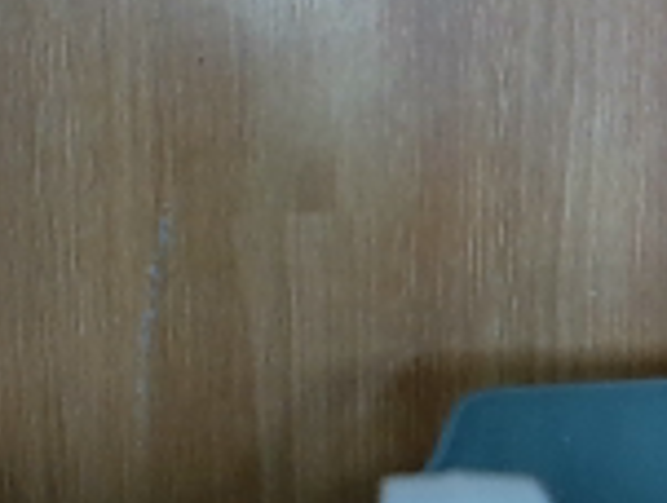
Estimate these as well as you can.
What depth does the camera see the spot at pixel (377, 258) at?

~9.8 inches

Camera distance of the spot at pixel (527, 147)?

~9.9 inches

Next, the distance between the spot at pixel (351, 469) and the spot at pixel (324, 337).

~1.0 inches

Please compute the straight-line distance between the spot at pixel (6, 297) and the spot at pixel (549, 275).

~3.9 inches

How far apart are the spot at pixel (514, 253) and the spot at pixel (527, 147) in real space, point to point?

~0.8 inches

